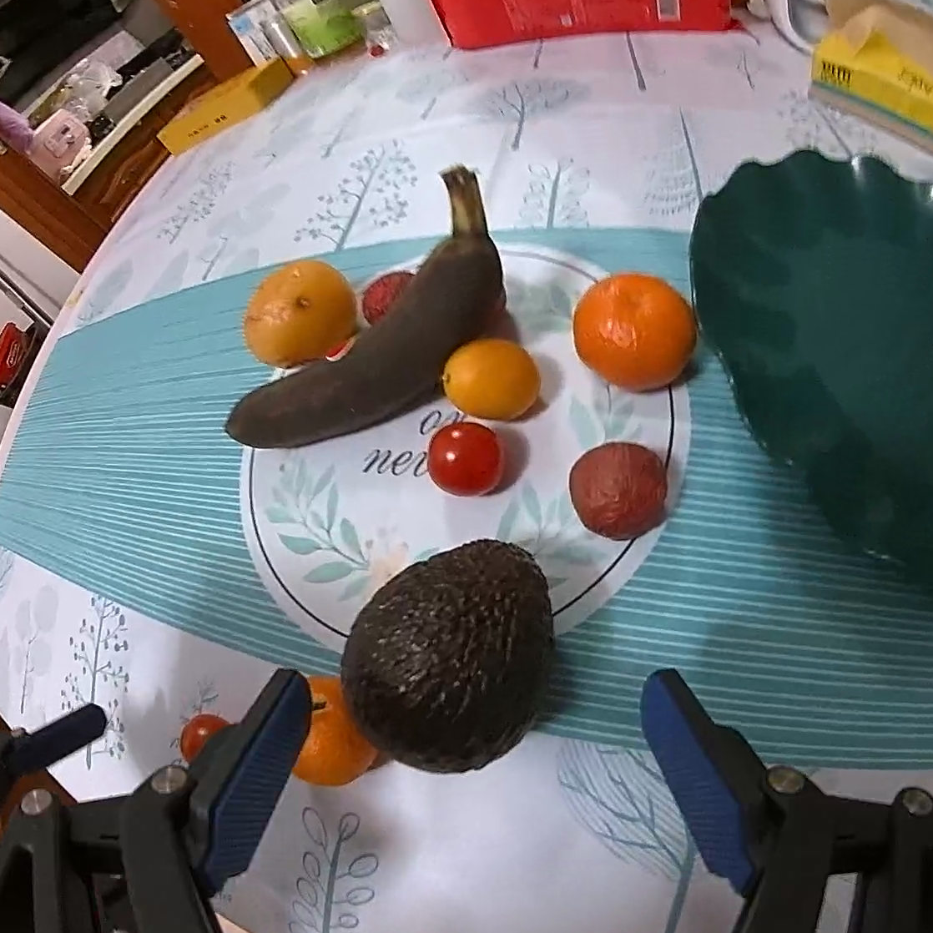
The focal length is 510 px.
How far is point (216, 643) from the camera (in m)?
0.208
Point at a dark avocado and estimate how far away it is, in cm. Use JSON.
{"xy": [449, 653], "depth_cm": 12.4}
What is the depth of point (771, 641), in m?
0.147
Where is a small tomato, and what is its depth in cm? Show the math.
Pixel: (465, 459)
Endpoints: (427, 458), (505, 458)
Size in pixels = 505 - 427 = 78 px
Actual size ≈ 2.7 cm
Depth = focal length × actual size / size in pixels = 510 × 2.7 / 78 = 17.7 cm
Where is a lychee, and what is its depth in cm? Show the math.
Pixel: (618, 488)
Endpoints: (618, 441), (618, 540)
Size in pixels = 540 - 441 = 99 px
Actual size ≈ 3.1 cm
Depth = focal length × actual size / size in pixels = 510 × 3.1 / 99 = 16.0 cm
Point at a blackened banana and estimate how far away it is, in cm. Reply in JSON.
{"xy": [383, 355], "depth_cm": 17.9}
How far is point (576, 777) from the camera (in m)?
0.154
